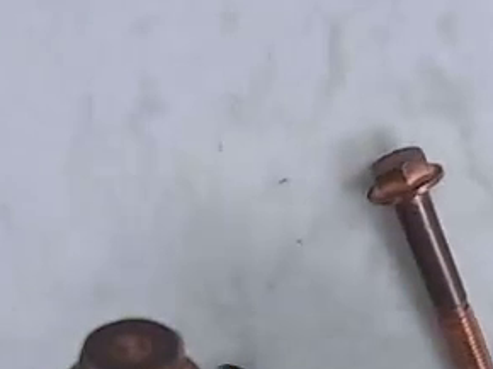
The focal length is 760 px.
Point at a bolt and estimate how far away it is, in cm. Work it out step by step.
Position in the image: (403, 172)
Edge pixels: (389, 153), (486, 340)
Apparent size = √((486 − 389)² + (340 − 153)²) = 211 px
True size ≈ 6.1 cm
Depth = focal length × true size / apparent size = 760 × 6.1 / 211 = 22.0 cm
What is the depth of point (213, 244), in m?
0.215
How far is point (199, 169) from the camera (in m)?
0.209
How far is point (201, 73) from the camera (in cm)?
20.3
